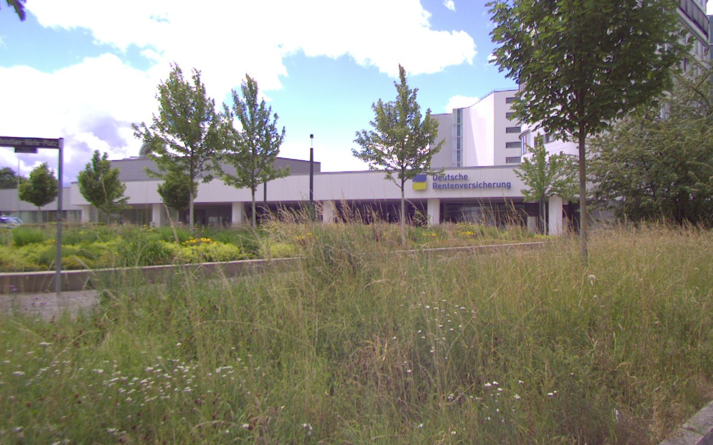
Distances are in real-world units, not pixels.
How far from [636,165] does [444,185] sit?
918 inches

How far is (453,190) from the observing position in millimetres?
38914

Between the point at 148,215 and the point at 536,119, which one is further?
the point at 148,215

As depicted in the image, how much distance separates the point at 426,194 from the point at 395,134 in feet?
73.4

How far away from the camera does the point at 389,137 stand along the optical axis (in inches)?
734

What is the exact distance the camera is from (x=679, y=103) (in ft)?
47.9

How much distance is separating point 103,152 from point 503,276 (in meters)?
34.3

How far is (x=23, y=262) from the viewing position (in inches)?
389

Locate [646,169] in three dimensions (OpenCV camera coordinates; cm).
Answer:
(912, -161, 1467)

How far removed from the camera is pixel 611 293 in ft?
16.4

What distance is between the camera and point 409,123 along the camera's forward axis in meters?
18.6

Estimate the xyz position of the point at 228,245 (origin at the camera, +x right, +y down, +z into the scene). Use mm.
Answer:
(-3451, 598, 12873)

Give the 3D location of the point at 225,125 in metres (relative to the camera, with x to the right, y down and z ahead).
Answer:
(-4.89, -3.48, 17.88)

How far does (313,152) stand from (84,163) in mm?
16008

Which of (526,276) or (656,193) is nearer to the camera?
(526,276)

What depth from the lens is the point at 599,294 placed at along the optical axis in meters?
5.27

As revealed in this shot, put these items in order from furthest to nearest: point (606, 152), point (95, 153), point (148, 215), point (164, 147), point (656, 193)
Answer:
point (148, 215), point (95, 153), point (164, 147), point (656, 193), point (606, 152)

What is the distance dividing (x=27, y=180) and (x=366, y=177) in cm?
2548

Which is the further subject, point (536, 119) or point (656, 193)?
point (656, 193)

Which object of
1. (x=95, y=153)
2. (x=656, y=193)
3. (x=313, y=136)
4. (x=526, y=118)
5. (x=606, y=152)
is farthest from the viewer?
(x=95, y=153)

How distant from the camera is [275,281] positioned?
5076mm

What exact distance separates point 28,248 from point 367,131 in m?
11.6

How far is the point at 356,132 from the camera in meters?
18.2
